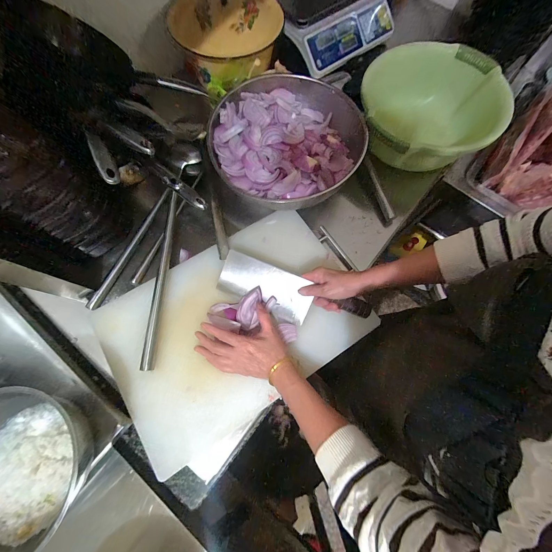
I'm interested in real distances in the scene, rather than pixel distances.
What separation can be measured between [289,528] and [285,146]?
101.7 centimetres

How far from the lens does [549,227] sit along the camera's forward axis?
26.6cm

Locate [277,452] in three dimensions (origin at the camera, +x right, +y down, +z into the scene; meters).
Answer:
(0.004, 0.599, 0.821)

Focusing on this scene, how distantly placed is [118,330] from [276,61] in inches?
28.88

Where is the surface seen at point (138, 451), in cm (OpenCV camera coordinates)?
(-25.0, 32.0, 43.9)

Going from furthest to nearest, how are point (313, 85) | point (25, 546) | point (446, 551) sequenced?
point (313, 85), point (25, 546), point (446, 551)

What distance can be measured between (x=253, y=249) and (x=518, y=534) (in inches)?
19.05

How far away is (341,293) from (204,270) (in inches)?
10.90

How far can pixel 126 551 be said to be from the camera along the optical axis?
395mm

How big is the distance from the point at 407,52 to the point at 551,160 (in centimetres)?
49.4

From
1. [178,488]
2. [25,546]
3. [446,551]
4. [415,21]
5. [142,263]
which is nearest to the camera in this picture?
[446,551]

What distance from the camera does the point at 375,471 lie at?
0.278 meters

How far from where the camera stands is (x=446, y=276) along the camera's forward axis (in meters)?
0.364

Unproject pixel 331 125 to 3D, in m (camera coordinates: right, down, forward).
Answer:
(0.138, -0.377, 0.606)

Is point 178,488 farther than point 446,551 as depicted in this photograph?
Yes

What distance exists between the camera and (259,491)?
0.733 meters

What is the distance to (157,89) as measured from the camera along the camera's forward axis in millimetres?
515

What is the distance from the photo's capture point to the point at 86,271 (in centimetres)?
51.1

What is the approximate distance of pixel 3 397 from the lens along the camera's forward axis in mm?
331

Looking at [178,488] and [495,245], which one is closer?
[495,245]

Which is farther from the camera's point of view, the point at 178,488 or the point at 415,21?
the point at 415,21

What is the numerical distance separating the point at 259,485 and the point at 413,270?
0.798 m

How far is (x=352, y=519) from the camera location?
0.257 metres
